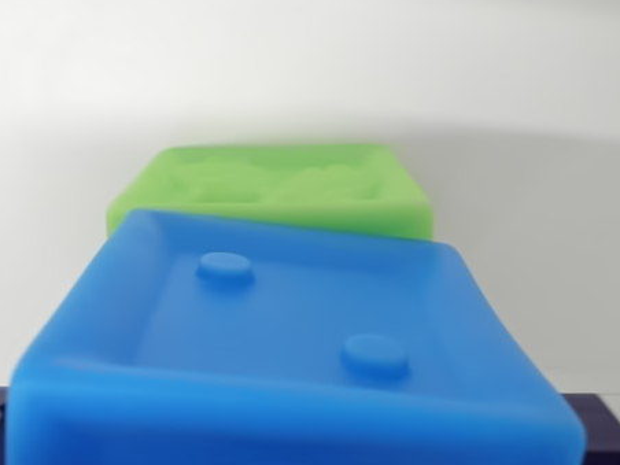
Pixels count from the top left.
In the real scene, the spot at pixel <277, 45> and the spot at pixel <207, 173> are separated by 0.036 m, point to point.
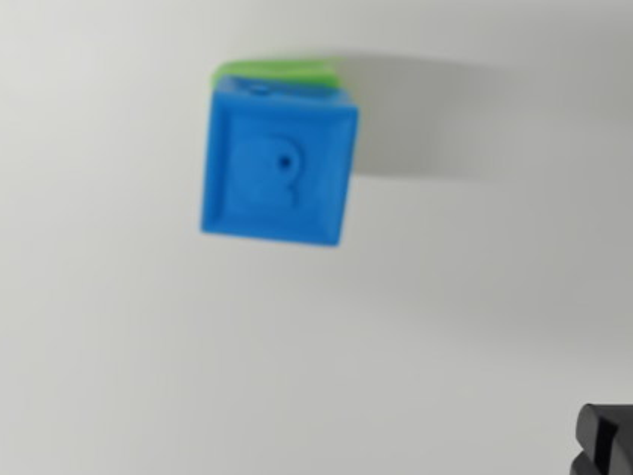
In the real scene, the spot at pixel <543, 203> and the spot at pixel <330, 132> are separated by 0.162 m, point to point.
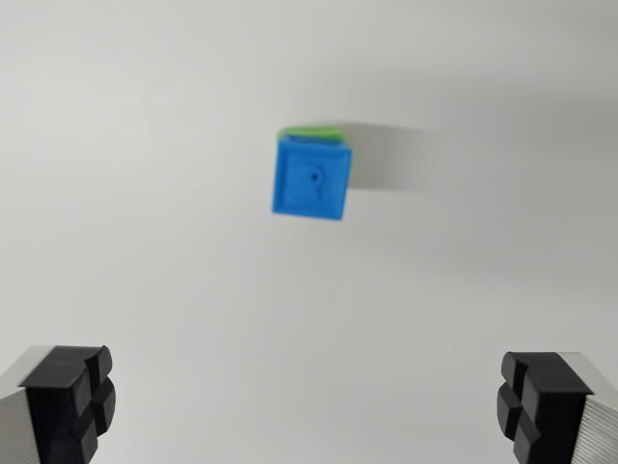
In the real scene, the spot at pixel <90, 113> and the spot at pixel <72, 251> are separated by 0.134 m, point to point.
